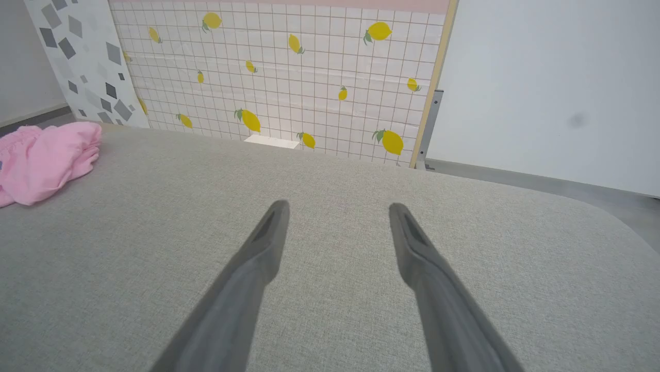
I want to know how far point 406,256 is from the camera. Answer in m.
0.085
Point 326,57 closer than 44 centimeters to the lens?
No
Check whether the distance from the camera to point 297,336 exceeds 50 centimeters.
No
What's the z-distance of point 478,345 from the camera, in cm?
5.4
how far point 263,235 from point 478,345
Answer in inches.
2.7
